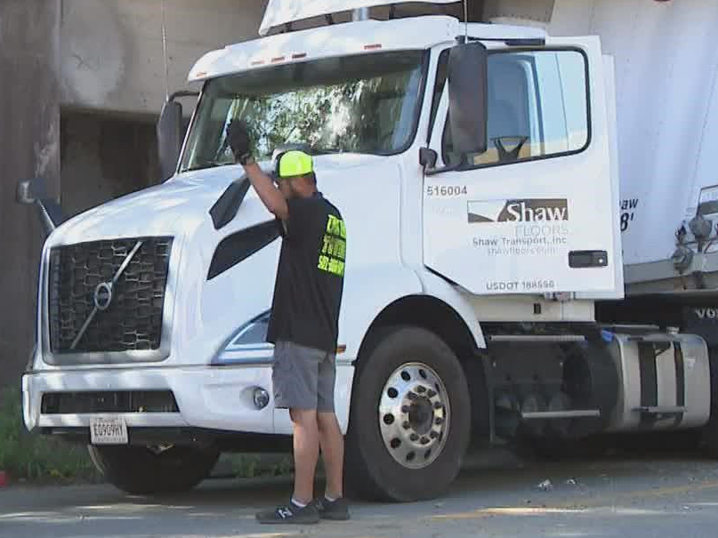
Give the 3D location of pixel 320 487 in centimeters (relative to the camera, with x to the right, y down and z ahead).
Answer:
(-24, 138, 1208)

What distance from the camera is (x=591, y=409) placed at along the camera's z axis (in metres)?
12.1

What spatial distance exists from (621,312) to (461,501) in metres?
3.33

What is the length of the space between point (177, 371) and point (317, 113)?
2.13 m

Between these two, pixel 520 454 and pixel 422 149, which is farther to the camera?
pixel 520 454

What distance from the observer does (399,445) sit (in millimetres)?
10717

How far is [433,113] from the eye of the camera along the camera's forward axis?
11.2 m

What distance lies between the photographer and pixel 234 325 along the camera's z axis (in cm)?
1031

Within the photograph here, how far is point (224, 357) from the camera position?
33.6 ft

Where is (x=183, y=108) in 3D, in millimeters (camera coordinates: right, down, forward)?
(-1122, -1026, 12247)

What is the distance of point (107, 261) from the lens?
10.7 m

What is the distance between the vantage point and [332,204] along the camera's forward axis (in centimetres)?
1011

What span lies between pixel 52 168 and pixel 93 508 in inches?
144

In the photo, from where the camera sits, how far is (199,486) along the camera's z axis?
42.0 feet

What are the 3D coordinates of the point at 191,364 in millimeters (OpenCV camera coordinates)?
(-886, 504, 10184)

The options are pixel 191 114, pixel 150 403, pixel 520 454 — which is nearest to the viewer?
pixel 150 403

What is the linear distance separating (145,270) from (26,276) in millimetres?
3582

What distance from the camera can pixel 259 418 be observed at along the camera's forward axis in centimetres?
1024

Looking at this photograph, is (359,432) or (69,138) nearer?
(359,432)

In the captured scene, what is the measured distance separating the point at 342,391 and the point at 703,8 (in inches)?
226

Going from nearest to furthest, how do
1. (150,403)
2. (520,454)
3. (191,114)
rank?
(150,403) → (191,114) → (520,454)

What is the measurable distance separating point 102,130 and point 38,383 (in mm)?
5530

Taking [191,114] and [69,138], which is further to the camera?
[69,138]
